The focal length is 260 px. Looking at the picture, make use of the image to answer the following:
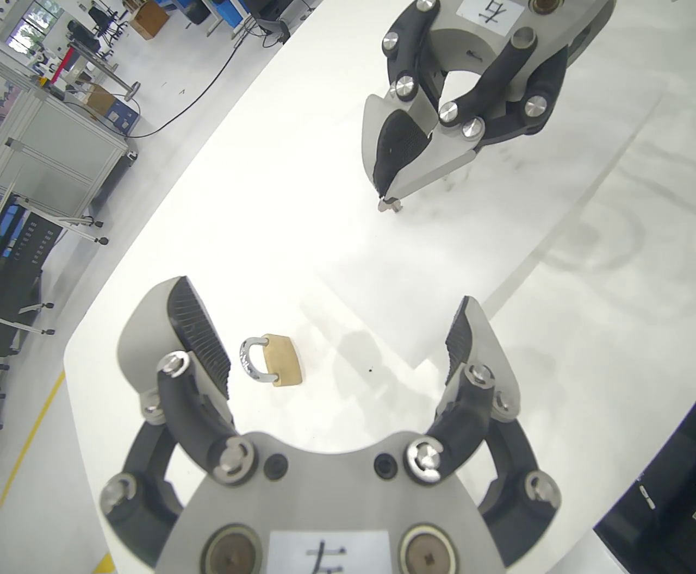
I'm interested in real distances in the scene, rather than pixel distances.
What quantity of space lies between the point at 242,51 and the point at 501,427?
3009mm

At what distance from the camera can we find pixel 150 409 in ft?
0.244

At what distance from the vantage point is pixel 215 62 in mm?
2311

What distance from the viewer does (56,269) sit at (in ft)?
8.597

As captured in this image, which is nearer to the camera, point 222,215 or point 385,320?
point 385,320

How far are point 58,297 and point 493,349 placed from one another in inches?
143.37

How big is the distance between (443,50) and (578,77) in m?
0.186

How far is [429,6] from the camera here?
10.5 centimetres

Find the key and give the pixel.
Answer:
(389, 205)

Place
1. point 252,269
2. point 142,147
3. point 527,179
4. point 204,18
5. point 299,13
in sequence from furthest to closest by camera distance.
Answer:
point 204,18
point 142,147
point 299,13
point 252,269
point 527,179

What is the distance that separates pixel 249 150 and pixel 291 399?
0.327 m

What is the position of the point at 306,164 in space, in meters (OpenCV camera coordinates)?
(-0.036, -0.144, 0.303)

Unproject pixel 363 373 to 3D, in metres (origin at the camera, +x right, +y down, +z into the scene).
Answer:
(0.021, 0.070, 0.211)

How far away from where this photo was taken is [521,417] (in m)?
0.162

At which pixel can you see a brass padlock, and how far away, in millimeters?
(274,360), 214 millimeters

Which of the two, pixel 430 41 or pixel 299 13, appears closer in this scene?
pixel 430 41

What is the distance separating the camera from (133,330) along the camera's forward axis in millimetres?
82

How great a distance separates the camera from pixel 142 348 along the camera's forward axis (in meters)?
0.079

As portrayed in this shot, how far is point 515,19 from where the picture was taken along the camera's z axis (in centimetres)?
9.0
